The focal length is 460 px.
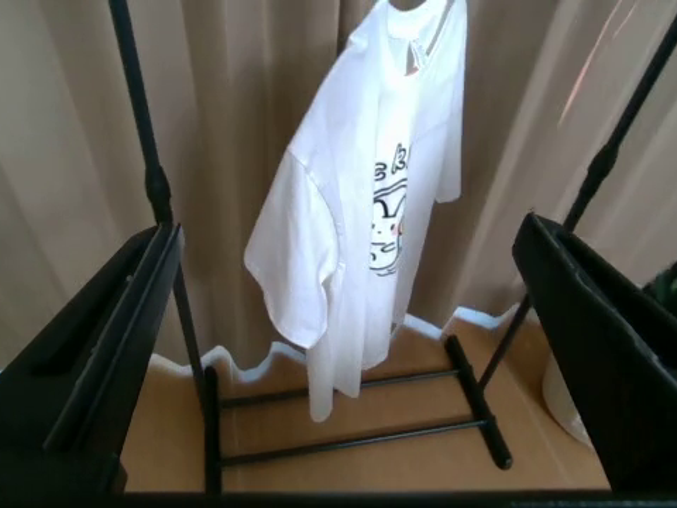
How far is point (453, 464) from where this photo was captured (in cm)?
122.9

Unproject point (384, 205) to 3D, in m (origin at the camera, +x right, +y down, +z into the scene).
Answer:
(0.072, -0.077, 0.736)

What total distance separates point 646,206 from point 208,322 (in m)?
1.25

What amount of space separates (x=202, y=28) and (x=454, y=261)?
2.857 ft

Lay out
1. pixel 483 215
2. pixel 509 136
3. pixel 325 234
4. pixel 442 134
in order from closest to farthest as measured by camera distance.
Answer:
pixel 325 234
pixel 442 134
pixel 509 136
pixel 483 215

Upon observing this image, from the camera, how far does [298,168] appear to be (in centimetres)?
47.3

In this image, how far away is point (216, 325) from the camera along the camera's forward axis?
4.257ft

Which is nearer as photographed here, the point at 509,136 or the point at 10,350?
the point at 509,136

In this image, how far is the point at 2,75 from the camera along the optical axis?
0.71 m

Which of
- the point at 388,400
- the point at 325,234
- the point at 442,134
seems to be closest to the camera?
the point at 325,234

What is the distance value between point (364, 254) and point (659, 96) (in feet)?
2.70

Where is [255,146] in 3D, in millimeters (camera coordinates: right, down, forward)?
(-162, -212, 902)

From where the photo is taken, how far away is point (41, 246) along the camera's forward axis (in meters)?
0.95

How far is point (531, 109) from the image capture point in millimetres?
965

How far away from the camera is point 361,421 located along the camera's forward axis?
129.6cm

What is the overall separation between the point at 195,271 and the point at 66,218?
303mm

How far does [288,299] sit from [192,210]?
49.9cm

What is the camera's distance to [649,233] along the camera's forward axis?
1.41 meters

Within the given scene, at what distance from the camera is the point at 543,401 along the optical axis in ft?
4.54

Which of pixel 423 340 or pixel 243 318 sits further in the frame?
pixel 423 340

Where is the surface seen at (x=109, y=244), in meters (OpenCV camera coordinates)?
(-0.504, -0.021, 0.994)

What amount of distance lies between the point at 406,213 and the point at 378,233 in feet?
0.43
